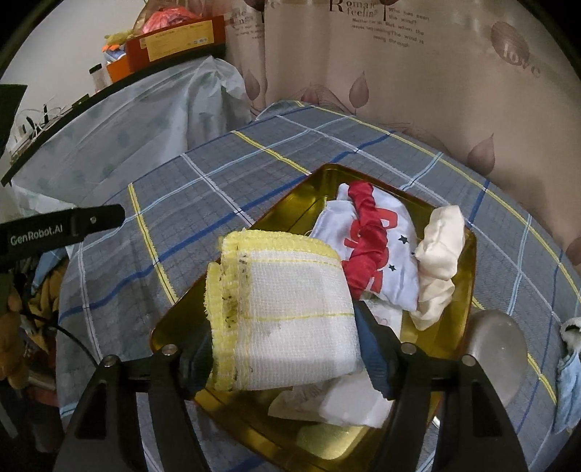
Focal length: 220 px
Q: From the camera's point of view, how much farther is the spot at pixel (311, 108) than the spot at pixel (406, 227)? No need to be exact. Say it as you would aloud.
A: Two hundred ninety-six millimetres.
Q: How far into the scene is the spot at pixel (342, 61), counting from the camera? No need to be exact. Say it as you would aloud.
A: Three hundred fifty-seven millimetres.
Q: How far away does the spot at pixel (171, 418) sit from the point where this was shot? No need to be exact. Say it as you would aloud.
A: Forty-two millimetres.
Q: From the viewpoint of this shot, is the spot at pixel (189, 202) under 130 millimetres away? Reply YES or NO.
A: NO.
Q: I need to know if the spot at pixel (334, 196) is closer than 180 millimetres to the camera. Reply YES or NO.
A: NO.
Q: I'm wondering how far the spot at pixel (406, 227) is from the spot at pixel (334, 196). No need to be exact. Say it as you would aloud.
A: One hundred two millimetres.
Q: What's the straight distance from the spot at pixel (311, 108) over to the spot at pixel (171, 418)? No need to be exact. Say it as you would aloud.
A: Five hundred sixty-eight millimetres.
Q: What's the distance between the spot at pixel (189, 202) and the spot at pixel (342, 61)? No need to be exact. Say it as you would aloud.
A: Four hundred thirty-seven millimetres.
